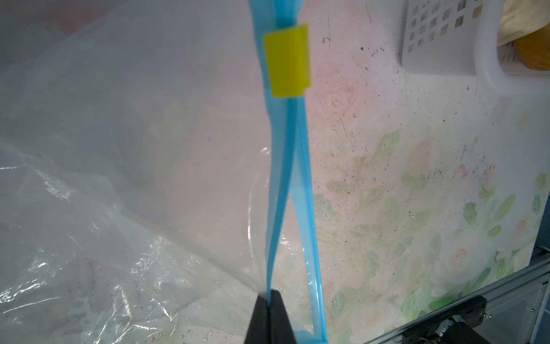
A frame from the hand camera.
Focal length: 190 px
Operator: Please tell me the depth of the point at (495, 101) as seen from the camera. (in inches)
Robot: About 11.0 in
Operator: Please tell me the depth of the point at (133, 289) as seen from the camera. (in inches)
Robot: About 8.9 in
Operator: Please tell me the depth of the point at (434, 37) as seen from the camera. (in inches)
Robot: About 6.8 in
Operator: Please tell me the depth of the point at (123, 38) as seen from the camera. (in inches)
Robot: About 6.5 in
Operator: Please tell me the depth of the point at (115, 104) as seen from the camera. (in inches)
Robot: About 6.9 in
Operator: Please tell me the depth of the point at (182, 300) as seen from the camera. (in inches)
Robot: About 9.6 in
